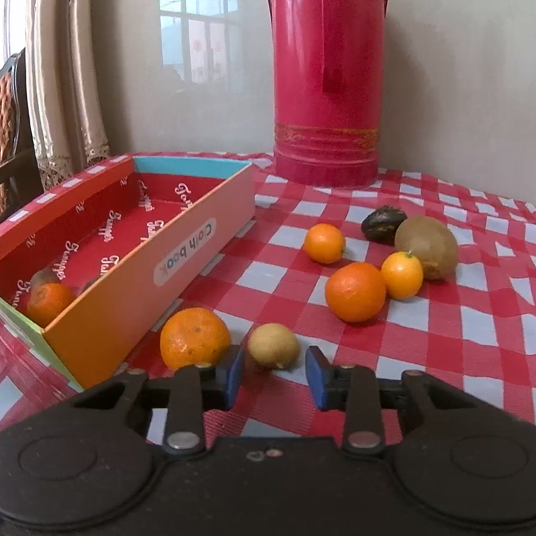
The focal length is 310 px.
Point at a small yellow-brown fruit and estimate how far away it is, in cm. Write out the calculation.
Position in the image: (274, 345)
Opposite edges: (273, 323), (273, 369)
Span in pixels = 369 - 323 = 46 px
Physical span ≈ 2.5 cm
Distance from the camera = focal length * physical span / span in pixels = 310 * 2.5 / 46 = 16.8 cm
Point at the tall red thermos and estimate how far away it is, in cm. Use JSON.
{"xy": [325, 91], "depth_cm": 29.5}
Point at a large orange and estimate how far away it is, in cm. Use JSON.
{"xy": [194, 337], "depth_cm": 14.6}
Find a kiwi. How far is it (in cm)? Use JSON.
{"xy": [427, 246], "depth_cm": 20.7}
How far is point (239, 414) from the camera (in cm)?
14.6
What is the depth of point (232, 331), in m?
0.19
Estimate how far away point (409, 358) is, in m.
0.17
